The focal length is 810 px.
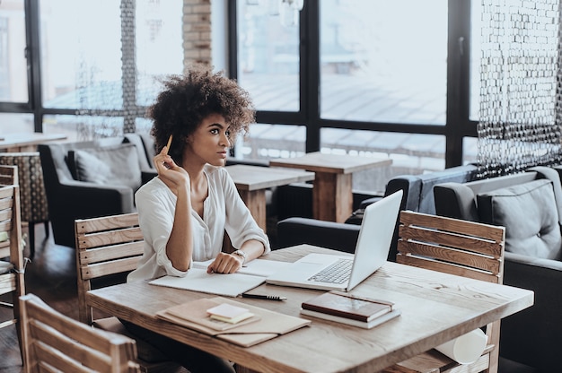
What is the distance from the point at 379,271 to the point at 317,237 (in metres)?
1.57

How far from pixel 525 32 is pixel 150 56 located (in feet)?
11.4

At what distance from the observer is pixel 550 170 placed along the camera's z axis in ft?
14.4

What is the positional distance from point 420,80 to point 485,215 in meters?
2.26

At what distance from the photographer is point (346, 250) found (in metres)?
3.96

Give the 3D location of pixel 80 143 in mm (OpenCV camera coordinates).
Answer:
(-1445, -314, 5848)

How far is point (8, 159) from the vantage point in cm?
591

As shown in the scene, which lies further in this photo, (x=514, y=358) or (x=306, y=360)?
(x=514, y=358)

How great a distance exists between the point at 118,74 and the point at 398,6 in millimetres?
2576

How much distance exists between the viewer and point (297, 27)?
6.46m

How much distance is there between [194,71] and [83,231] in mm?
661

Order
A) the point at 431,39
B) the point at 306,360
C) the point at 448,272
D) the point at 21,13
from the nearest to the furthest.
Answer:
the point at 306,360, the point at 448,272, the point at 431,39, the point at 21,13

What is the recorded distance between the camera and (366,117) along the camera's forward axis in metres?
6.09

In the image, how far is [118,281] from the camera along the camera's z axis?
5086 mm

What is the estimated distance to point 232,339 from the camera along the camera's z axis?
1.83 meters

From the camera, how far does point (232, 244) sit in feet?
9.34

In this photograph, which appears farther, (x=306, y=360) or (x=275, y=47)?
(x=275, y=47)

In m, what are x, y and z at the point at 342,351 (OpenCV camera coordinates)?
(0.13, 0.36, 1.78)

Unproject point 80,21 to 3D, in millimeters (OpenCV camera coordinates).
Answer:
(-1782, -1471, 7211)

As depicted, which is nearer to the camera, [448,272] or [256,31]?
[448,272]

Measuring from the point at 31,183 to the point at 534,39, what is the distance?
364 cm

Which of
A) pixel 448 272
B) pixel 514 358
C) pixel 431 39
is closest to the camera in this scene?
pixel 448 272

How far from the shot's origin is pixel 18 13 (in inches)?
320
